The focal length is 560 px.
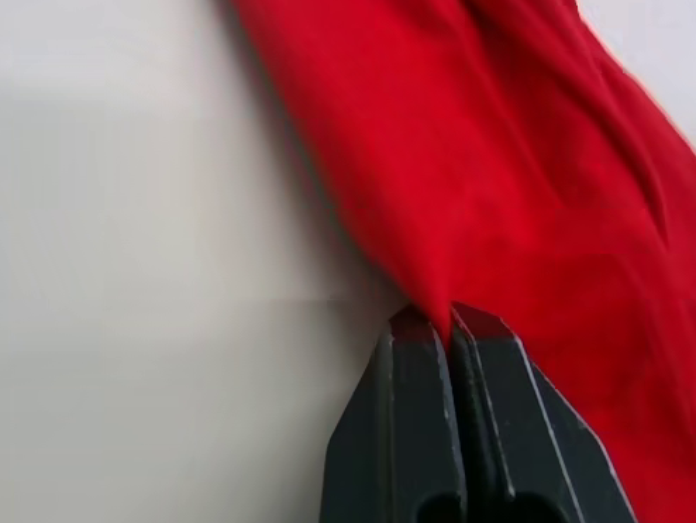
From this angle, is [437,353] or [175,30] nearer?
[437,353]

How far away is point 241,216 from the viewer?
0.104 metres

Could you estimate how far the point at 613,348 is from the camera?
107 millimetres

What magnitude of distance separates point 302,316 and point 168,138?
0.043 m

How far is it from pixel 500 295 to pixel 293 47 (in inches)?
2.48

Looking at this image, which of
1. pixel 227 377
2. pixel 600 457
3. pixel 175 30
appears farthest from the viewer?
pixel 175 30

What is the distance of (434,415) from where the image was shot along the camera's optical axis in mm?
62

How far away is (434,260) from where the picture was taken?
9.1cm

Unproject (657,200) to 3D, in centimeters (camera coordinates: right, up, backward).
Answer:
(8.1, 1.6, -14.1)

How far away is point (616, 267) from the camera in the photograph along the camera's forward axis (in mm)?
117

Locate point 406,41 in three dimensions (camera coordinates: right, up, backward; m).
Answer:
(0.014, 0.053, -0.134)

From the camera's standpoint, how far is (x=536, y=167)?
13.7cm

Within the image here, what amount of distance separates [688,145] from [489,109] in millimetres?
69

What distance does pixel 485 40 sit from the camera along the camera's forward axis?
0.492 ft

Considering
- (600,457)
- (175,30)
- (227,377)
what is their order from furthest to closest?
1. (175,30)
2. (227,377)
3. (600,457)

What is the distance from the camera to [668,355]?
10.8 centimetres

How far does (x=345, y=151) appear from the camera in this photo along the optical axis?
99mm

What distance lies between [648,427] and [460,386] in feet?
0.189

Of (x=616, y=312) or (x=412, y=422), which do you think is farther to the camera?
(x=616, y=312)

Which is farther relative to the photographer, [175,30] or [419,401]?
[175,30]

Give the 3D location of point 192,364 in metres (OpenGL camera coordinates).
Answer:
(-0.024, -0.016, -0.087)

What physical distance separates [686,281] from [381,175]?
8.9 centimetres

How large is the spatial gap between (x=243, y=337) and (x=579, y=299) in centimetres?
6.8
